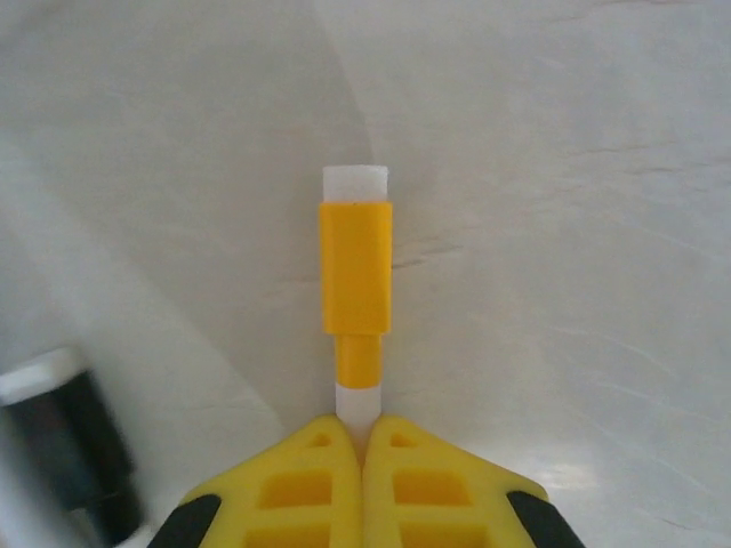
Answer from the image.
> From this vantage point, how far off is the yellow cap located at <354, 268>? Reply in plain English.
Around 7.8 centimeters.
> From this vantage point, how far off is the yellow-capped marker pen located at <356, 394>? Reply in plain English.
Around 8.4 centimeters.
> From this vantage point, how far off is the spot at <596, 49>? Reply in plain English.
Around 8.5 centimeters.
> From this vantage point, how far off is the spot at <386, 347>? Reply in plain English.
Around 9.2 centimeters.
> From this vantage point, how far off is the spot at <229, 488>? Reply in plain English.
Around 6.4 centimeters.
